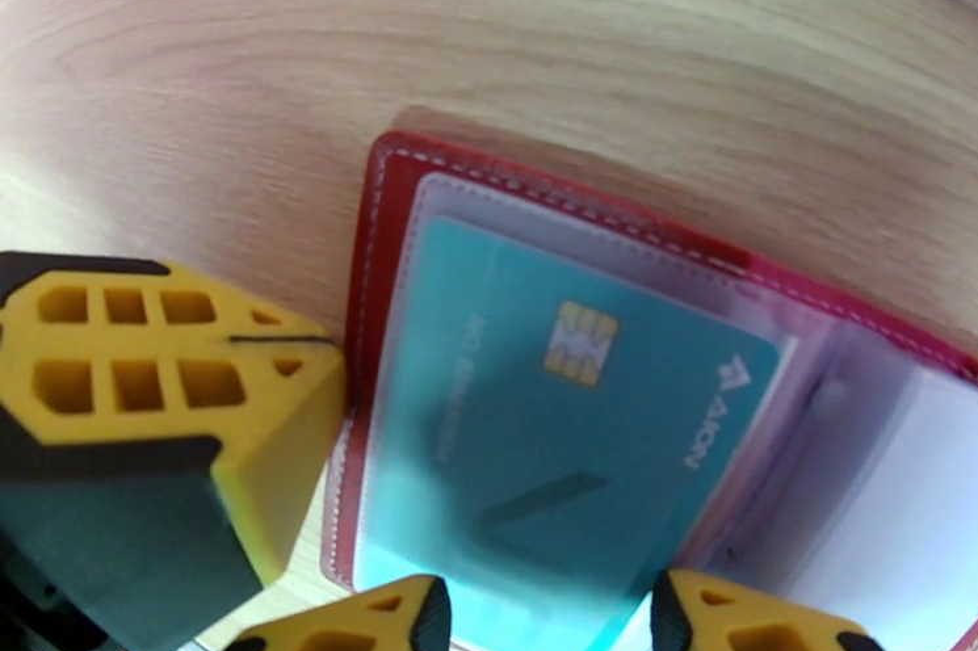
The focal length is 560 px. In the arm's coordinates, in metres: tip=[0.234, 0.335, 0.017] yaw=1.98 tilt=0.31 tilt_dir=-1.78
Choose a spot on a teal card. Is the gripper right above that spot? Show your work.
Teal card: at (565, 436)
Spot straight below the gripper: (558, 586)
Error right in the image ≈ 0.000 m
Error up in the image ≈ 0.033 m
Image right, in the arm's axes = (cos(yaw), sin(yaw)) = (cos(1.98), sin(1.98)) = (-0.398, 0.917)
Image up, in the arm's axes = (-sin(yaw), cos(yaw)) = (-0.917, -0.398)
Move = error right · image right + error up · image up = 0.000 · (-0.398, 0.917) + 0.033 · (-0.917, -0.398) = (-0.030, -0.013) m
Target = tip + move = (0.234, 0.335) + (-0.030, -0.013) = (0.204, 0.322) m
Length of the move = √((-0.030)² + (-0.013)²) = 0.033 m
Lined up (within 0.02 m)? 0.033 ≥ 0.02, so no
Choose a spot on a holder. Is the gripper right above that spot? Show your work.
Holder: at (381, 211)
Spot straight below the gripper: (558, 586)
Error right in the image ≈ -0.030 m
Error up in the image ≈ 0.066 m
Image right, in the arm's axes = (cos(yaw), sin(yaw)) = (cos(1.98), sin(1.98)) = (-0.398, 0.917)
Image up, in the arm's axes = (-sin(yaw), cos(yaw)) = (-0.917, -0.398)
Move = error right · image right + error up · image up = -0.030 · (-0.398, 0.917) + 0.066 · (-0.917, -0.398) = (-0.049, -0.054) m
Target = tip + move = (0.234, 0.335) + (-0.049, -0.054) = (0.185, 0.281) m
Length of the move = √((-0.049)² + (-0.054)²) = 0.073 m
Lined up (within 0.02 m)? 0.073 ≥ 0.02, so no
